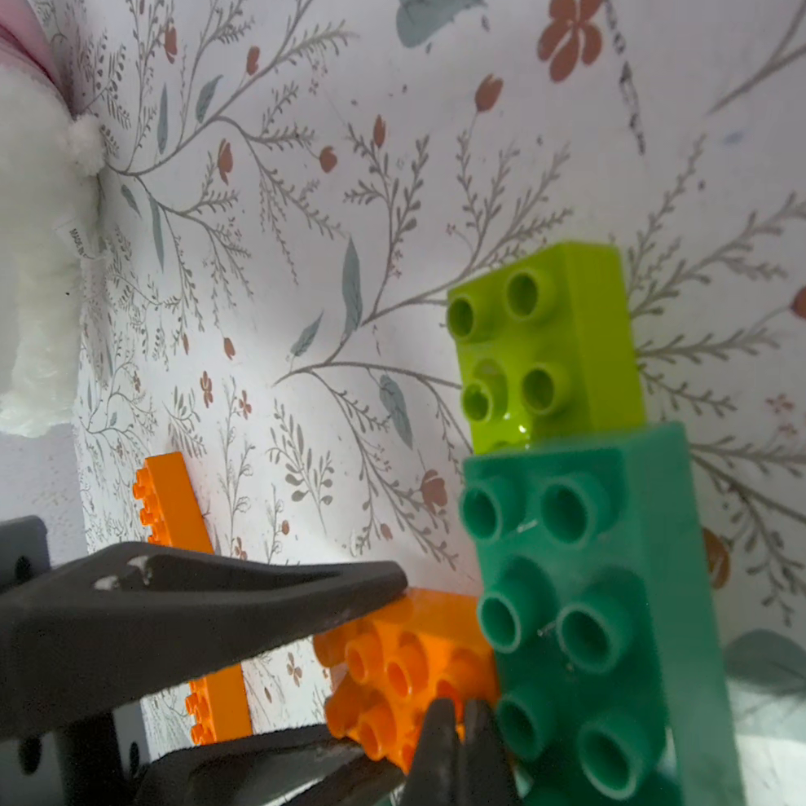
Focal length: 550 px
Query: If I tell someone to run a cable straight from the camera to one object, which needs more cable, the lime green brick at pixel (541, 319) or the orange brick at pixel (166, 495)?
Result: the orange brick
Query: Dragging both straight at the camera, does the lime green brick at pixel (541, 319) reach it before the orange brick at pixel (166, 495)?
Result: yes
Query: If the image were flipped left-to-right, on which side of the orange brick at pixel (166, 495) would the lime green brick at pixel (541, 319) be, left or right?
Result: left
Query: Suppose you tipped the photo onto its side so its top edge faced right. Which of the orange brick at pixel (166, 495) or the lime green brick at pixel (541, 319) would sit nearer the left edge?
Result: the orange brick
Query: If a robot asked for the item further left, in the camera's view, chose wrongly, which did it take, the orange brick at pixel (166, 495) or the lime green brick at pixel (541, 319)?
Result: the lime green brick
